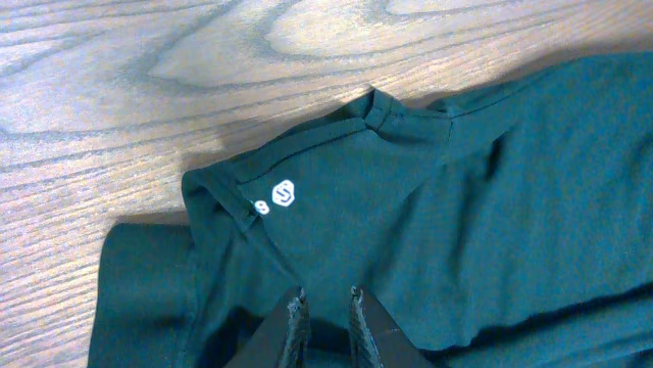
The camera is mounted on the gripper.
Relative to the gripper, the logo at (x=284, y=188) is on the left.
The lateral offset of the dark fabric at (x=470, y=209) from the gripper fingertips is five inches right.
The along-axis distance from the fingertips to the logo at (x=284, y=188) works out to five inches.
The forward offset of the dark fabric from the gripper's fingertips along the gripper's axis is seven inches.
